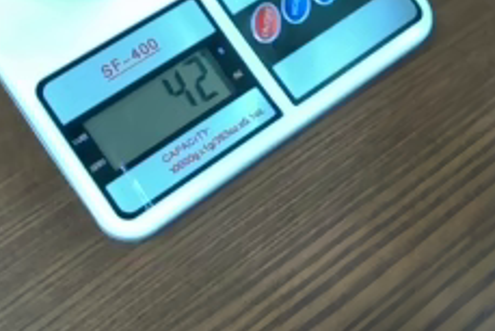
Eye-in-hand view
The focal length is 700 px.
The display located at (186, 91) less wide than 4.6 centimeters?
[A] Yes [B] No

A

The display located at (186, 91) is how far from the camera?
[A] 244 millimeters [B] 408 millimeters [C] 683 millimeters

A

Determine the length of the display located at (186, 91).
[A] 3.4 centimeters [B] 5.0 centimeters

B

